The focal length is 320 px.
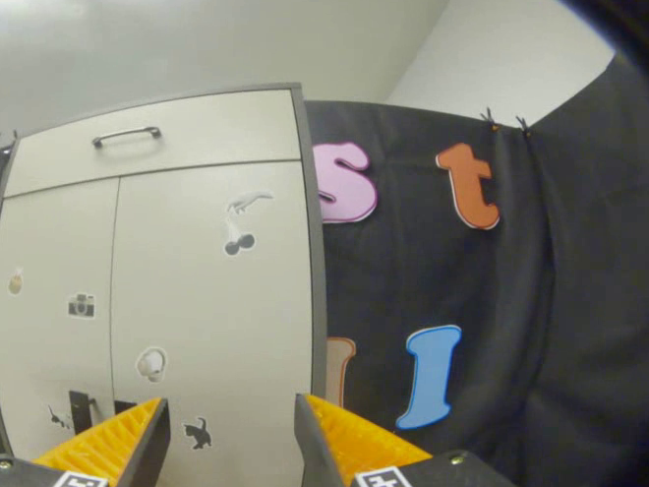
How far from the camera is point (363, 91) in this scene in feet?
6.661

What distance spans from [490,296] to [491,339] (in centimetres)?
12.2

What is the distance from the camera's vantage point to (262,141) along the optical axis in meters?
0.412

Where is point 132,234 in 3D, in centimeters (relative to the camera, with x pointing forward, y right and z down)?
(34.3, -23.9, -1.7)

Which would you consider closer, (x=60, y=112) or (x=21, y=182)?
(x=21, y=182)

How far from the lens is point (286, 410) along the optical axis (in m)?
0.320

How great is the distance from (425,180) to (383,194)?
13.1cm

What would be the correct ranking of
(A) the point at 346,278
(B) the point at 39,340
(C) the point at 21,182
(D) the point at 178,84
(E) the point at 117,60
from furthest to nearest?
(D) the point at 178,84 → (E) the point at 117,60 → (A) the point at 346,278 → (C) the point at 21,182 → (B) the point at 39,340

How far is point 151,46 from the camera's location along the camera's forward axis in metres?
1.187

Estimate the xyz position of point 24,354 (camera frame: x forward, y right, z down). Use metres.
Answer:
(0.272, -0.423, 0.183)

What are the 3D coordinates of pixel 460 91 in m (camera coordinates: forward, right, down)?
(1.349, 0.766, -0.870)

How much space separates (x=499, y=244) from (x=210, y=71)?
170.5 centimetres

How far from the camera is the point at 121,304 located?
1.043 feet

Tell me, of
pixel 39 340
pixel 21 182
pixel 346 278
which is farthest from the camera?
pixel 346 278

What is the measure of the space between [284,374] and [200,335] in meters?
0.111

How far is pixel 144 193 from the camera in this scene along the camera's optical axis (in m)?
0.362

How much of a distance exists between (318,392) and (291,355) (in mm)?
61

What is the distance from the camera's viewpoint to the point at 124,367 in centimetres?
29.9

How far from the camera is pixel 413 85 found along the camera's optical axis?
1812mm

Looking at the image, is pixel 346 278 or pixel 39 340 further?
pixel 346 278

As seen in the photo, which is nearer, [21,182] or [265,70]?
[21,182]

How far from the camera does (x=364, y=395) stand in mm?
648

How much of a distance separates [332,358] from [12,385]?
0.627m
